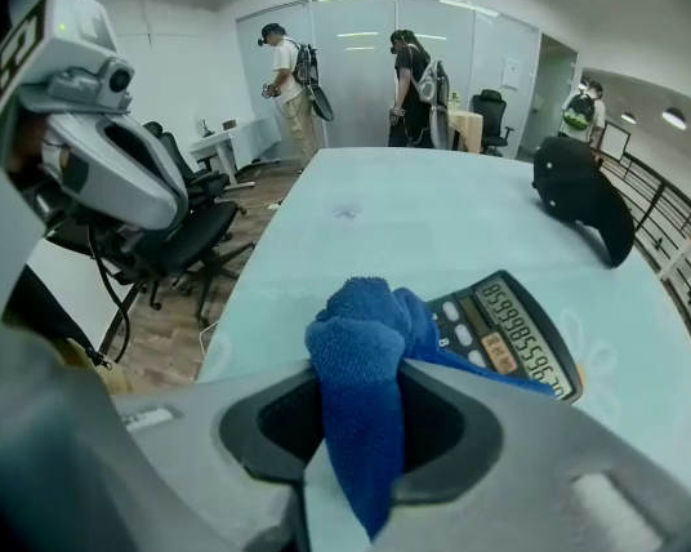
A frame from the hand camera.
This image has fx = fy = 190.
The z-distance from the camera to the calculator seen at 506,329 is 0.11 meters.
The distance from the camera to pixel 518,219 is 0.23 meters.
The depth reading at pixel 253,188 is 2.14 meters.
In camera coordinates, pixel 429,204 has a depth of 0.27 meters.
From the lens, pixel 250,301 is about 0.19 meters away.
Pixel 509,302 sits 0.11 meters from the camera.
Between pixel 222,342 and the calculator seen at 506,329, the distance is 0.23 meters.
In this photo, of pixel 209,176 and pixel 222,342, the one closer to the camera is pixel 222,342.
